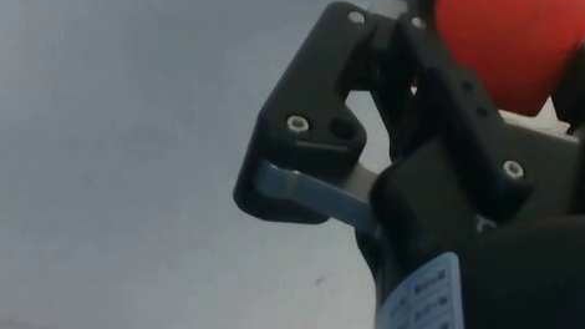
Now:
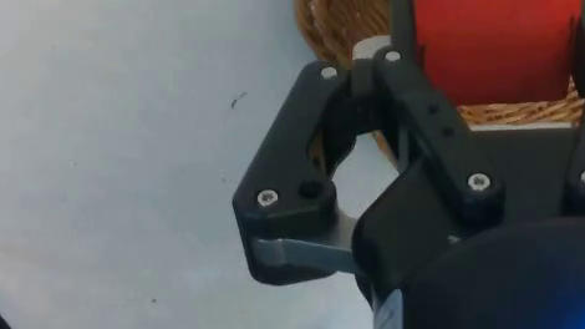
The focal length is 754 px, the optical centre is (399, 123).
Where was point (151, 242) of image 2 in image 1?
out of view
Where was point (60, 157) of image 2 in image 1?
[141, 312]
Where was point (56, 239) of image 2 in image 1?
out of view
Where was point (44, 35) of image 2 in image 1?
[170, 223]
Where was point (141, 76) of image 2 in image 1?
[245, 258]
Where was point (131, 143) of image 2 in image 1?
[213, 305]
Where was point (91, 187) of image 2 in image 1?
out of view
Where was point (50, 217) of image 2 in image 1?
out of view
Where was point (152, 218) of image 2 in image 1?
out of view
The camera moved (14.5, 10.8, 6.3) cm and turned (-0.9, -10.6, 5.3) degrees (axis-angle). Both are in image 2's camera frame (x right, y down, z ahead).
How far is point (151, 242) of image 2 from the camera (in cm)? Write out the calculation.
In image 1: out of view, so can't triangulate
Depth ≈ 52.0 cm
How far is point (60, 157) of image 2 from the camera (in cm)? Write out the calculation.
In image 1: (141, 312)
Lens distortion: small
Corrected for the turn = (141, 312) rotated by (0.9, 10.6, -5.3) degrees = (306, 308)
Parallax in x = 306 - 60 = 246 px
Pixels from centre = 306 - 399 = -93 px
Depth = (focal length × move right - pixels from centre × move ahead) / parallax = (754 × 14.5 - (-93) × 6.3) / 246 = (10933 - (-585.9)) / 246 = 11518.9 / 246 = 46.8 cm
